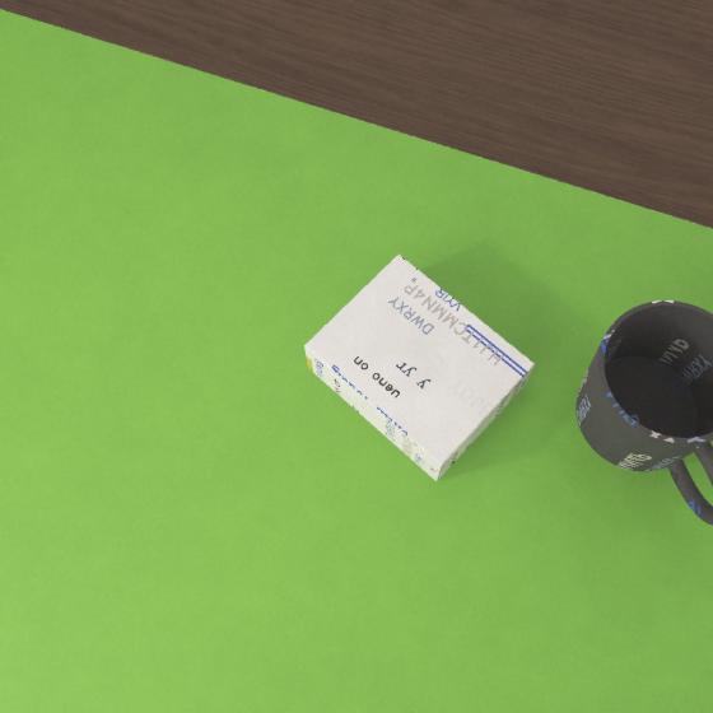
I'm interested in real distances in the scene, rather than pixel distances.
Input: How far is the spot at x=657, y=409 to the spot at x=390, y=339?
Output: About 17.1 cm
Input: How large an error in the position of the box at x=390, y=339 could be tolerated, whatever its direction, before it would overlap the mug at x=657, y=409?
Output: About 3.1 cm
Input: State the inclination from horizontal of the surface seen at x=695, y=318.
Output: About 87 deg
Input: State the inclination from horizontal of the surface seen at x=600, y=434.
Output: About 86 deg
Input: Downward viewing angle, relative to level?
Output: About 68 deg
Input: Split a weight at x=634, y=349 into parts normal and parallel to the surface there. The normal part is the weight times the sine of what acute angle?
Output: About 4 deg
